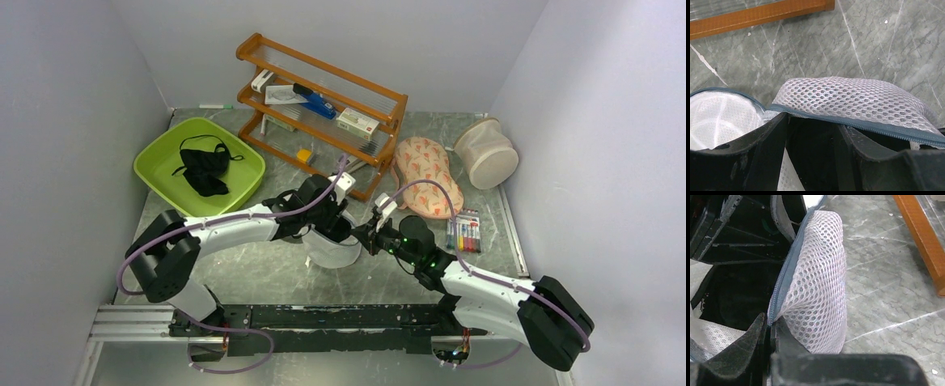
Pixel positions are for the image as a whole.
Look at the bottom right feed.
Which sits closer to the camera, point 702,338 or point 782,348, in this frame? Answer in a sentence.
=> That would be point 782,348.
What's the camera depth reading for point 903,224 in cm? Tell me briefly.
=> 30.5 cm or so.
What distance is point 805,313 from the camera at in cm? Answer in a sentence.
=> That's 14.6 cm.
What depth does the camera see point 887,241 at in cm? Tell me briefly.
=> 29.5 cm.
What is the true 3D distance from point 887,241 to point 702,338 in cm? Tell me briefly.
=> Just about 22.9 cm.
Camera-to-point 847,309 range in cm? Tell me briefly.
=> Somewhere near 26.2 cm.
